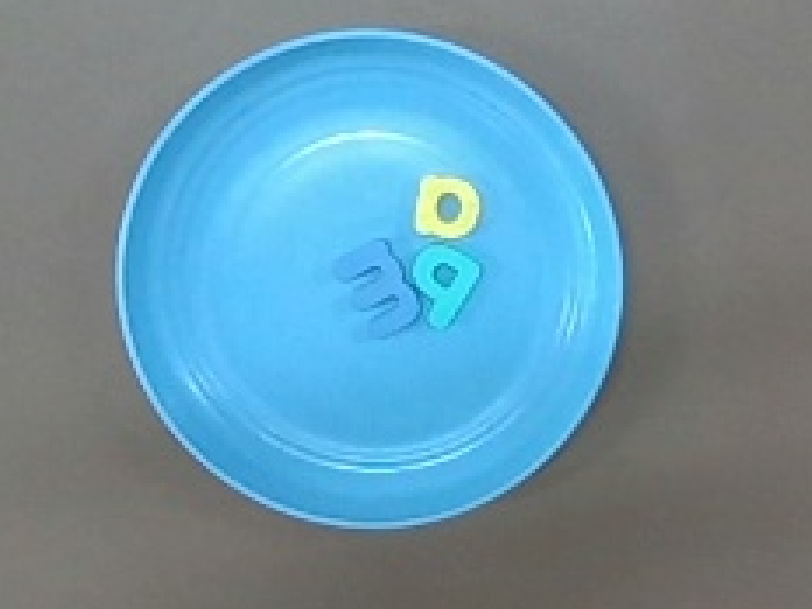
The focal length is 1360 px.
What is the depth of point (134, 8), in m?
0.527
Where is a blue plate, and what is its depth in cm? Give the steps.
Location: (369, 253)
Edge pixels: (120, 278), (621, 278)
Size in the image = 621 - 120 = 501 px
Actual size: about 19.5 cm
Distance from the camera = focal length * actual size / size in the image = 1360 * 19.5 / 501 = 52.9 cm
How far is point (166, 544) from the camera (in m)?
0.571
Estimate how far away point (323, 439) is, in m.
0.556
